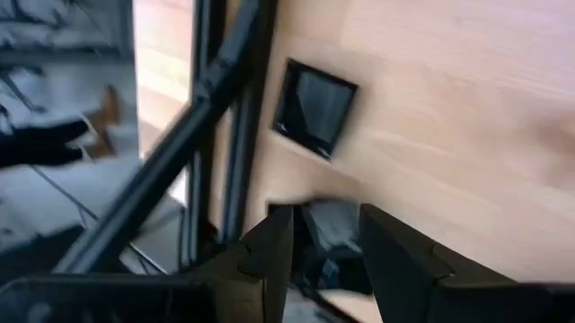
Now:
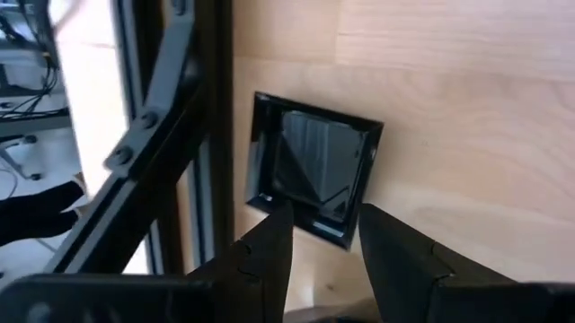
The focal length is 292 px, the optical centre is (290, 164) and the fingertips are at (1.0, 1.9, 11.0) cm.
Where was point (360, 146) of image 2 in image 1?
[343, 99]
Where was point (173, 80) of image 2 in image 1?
[238, 44]
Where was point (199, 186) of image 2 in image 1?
[240, 114]
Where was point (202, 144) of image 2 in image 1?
[246, 86]
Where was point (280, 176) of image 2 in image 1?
[293, 112]
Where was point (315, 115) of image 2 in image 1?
[320, 76]
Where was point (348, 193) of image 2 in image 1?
[333, 126]
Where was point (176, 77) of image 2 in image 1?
[240, 43]
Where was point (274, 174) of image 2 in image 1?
[290, 111]
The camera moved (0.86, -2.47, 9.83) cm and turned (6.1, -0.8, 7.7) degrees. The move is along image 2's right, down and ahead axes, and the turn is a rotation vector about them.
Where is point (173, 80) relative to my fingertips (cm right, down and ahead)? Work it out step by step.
In image 1: (238, 44)
Lens distortion: small
With the camera's turn undone = (238, 44) rotated by (-6.1, 0.8, -7.7) degrees = (231, 86)
Parallax in x = 231 - 173 = 58 px
Pixels from centre = 231 - 290 = -59 px
Depth = (focal length * move right - pixels from centre * move ahead) / parallax = (292 * 0.86 - (-59) * 9.83) / 58 = (251.12 - (-579.97)) / 58 = 831.09 / 58 = 14.3 cm
Right of the camera = (x - centre x) * depth / focal length = (173 - 290) * 14.3 / 292 = -5.7 cm
Down from the camera = (y - centre y) * depth / focal length = (80 - 164) * 14.3 / 292 = -4.1 cm
Offset = (right, down, depth) - fingertips = (-5.7, -4.1, 14.3) - (1.0, 1.9, 11.0) = (-6.7, -6.0, 3.3) cm
If I closed now, would that point be between the fingertips? no
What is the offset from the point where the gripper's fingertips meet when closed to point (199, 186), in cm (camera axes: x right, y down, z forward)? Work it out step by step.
In image 1: (240, 114)
Lens distortion: small
With the camera's turn undone = (240, 114) rotated by (-6.1, 0.8, -7.7) degrees = (241, 152)
Parallax in x = 241 - 199 = 42 px
Pixels from centre = 241 - 290 = -49 px
Depth = (focal length * move right - pixels from centre * move ahead) / parallax = (292 * 0.86 - (-49) * 9.83) / 42 = (251.12 - (-481.67)) / 42 = 732.79 / 42 = 17.4 cm
Right of the camera = (x - centre x) * depth / focal length = (199 - 290) * 17.4 / 292 = -5.4 cm
Down from the camera = (y - centre y) * depth / focal length = (186 - 164) * 17.4 / 292 = 1.3 cm
Offset = (right, down, depth) - fingertips = (-5.4, 1.3, 17.4) - (1.0, 1.9, 11.0) = (-6.4, -0.6, 6.4) cm
If I closed now, would that point be between the fingertips? no
